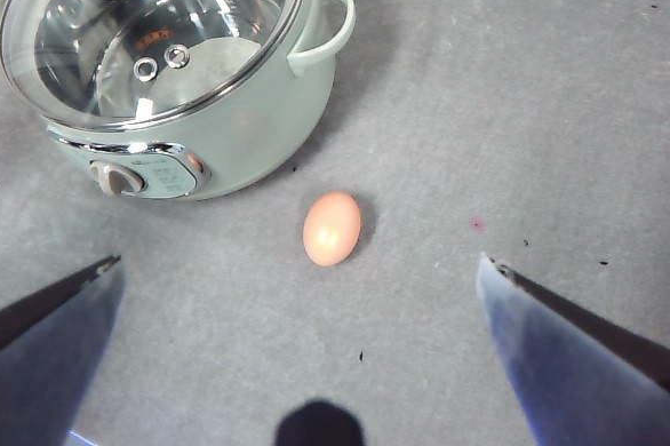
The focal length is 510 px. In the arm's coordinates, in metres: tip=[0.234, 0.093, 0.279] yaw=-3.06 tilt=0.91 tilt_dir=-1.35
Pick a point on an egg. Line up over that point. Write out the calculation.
Egg: pixel (333, 222)
Where the gripper would land: (375, 395)
Error right in the image ≈ -0.022 m
Error up in the image ≈ 0.114 m
Image right, in the arm's axes = (cos(yaw), sin(yaw)) = (cos(-3.06), sin(-3.06)) = (-0.997, -0.082)
Image up, in the arm's axes = (-sin(yaw), cos(yaw)) = (0.082, -0.997)
Move = error right × image right + error up × image up = -0.022 × (-0.997, -0.082) + 0.114 × (0.082, -0.997) = (0.031, -0.112) m
New position = tip + move = (0.234, 0.093) + (0.031, -0.112) = (0.265, -0.019) m
Distance to move = √(0.031² + (-0.112)²) = 0.116 m
Already lined up (within 0.02 m)? 0.116 ≥ 0.02, so no
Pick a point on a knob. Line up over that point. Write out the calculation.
Knob: pixel (117, 180)
Where the gripper would land: (375, 395)
Error right in the image ≈ -0.174 m
Error up in the image ≈ 0.136 m
Image right, in the arm's axes = (cos(yaw), sin(yaw)) = (cos(-3.06), sin(-3.06)) = (-0.997, -0.082)
Image up, in the arm's axes = (-sin(yaw), cos(yaw)) = (0.082, -0.997)
Move = error right × image right + error up × image up = -0.174 × (-0.997, -0.082) + 0.136 × (0.082, -0.997) = (0.185, -0.121) m
New position = tip + move = (0.234, 0.093) + (0.185, -0.121) = (0.419, -0.028) m
Distance to move = √(0.185² + (-0.121)²) = 0.221 m
Already lined up (within 0.02 m)? 0.221 ≥ 0.02, so no
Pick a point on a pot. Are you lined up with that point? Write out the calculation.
Pot: pixel (168, 42)
Where the gripper would land: (375, 395)
Error right in the image ≈ -0.171 m
Error up in the image ≈ 0.298 m
Image right, in the arm's axes = (cos(yaw), sin(yaw)) = (cos(-3.06), sin(-3.06)) = (-0.997, -0.082)
Image up, in the arm's axes = (-sin(yaw), cos(yaw)) = (0.082, -0.997)
Move = error right × image right + error up × image up = -0.171 × (-0.997, -0.082) + 0.298 × (0.082, -0.997) = (0.195, -0.283) m
New position = tip + move = (0.234, 0.093) + (0.195, -0.283) = (0.429, -0.190) m
Distance to move = √(0.195² + (-0.283)²) = 0.344 m
Lined up (within 0.02 m)? 0.344 ≥ 0.02, so no
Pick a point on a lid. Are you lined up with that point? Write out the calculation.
Lid: pixel (152, 6)
Where the gripper would land: (375, 395)
Error right in the image ≈ -0.174 m
Error up in the image ≈ 0.311 m
Image right, in the arm's axes = (cos(yaw), sin(yaw)) = (cos(-3.06), sin(-3.06)) = (-0.997, -0.082)
Image up, in the arm's axes = (-sin(yaw), cos(yaw)) = (0.082, -0.997)
Move = error right × image right + error up × image up = -0.174 × (-0.997, -0.082) + 0.311 × (0.082, -0.997) = (0.199, -0.296) m
New position = tip + move = (0.234, 0.093) + (0.199, -0.296) = (0.433, -0.203) m
Distance to move = √(0.199² + (-0.296)²) = 0.357 m
Lined up (within 0.02 m)? 0.357 ≥ 0.02, so no
